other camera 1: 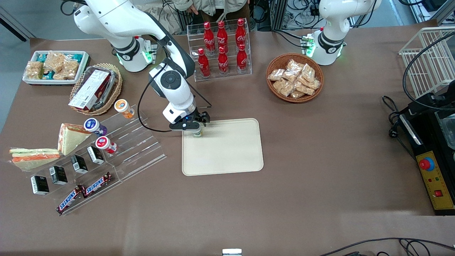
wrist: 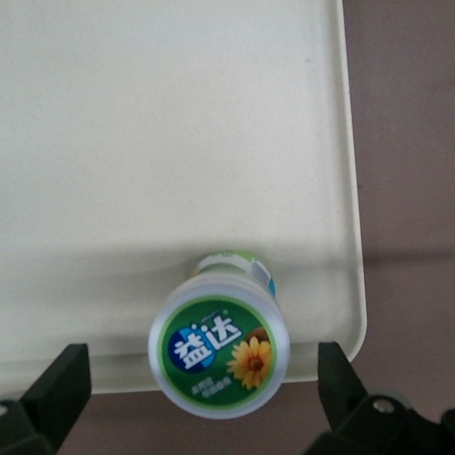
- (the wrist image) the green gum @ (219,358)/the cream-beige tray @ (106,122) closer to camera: The green gum.
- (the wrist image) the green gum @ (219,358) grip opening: 5 cm.
